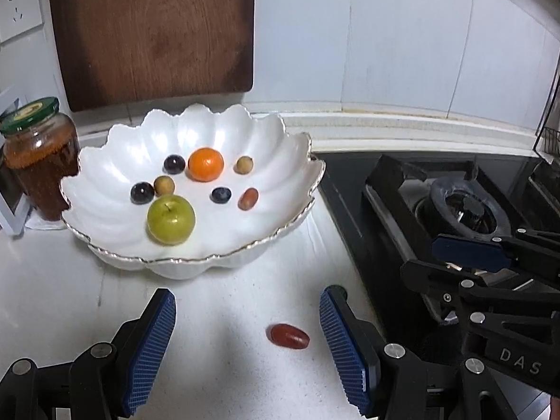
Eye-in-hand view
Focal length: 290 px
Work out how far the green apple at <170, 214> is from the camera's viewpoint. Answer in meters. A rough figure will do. 0.26
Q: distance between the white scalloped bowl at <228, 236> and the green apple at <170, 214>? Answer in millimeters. 67
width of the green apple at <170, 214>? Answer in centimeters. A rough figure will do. 5
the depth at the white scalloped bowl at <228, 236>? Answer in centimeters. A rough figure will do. 30
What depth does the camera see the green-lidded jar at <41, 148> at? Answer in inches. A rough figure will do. 10
